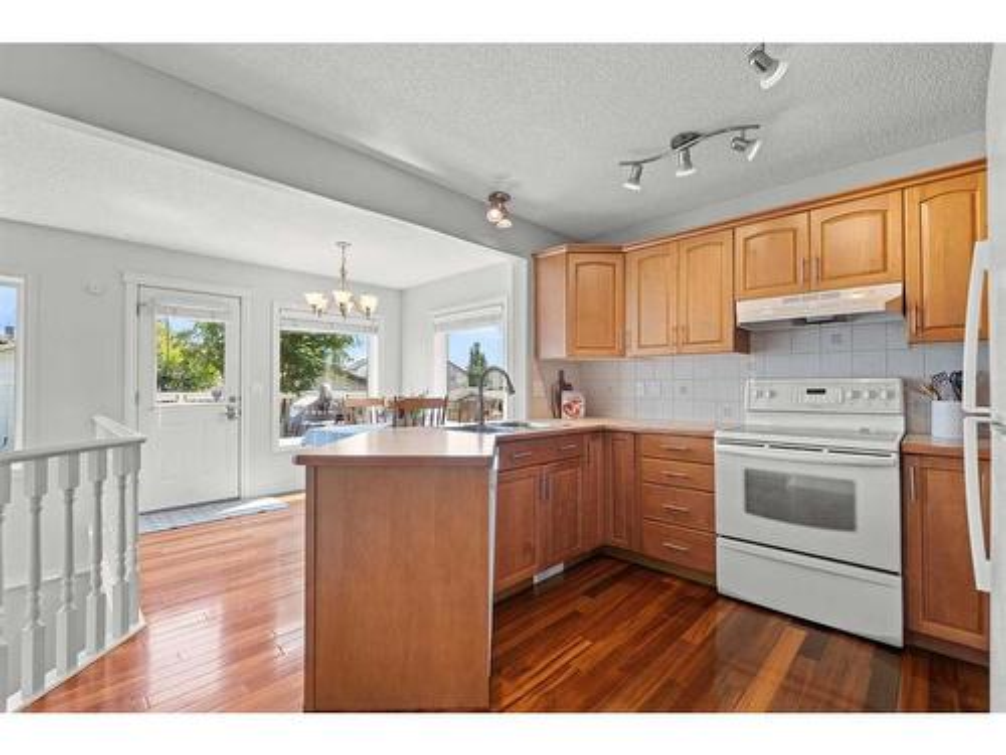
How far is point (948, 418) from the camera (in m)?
2.12
